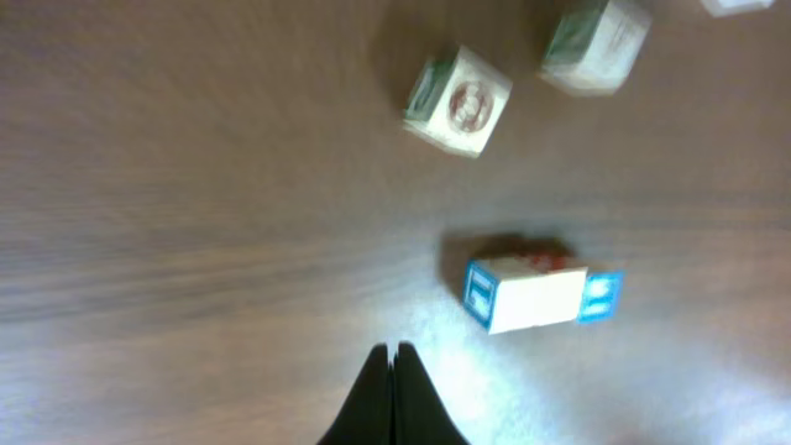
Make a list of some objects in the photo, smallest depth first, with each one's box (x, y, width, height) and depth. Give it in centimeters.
green and white block: [404, 47, 108, 110], 17.9 cm
green and white block: [541, 0, 110, 95], 19.8 cm

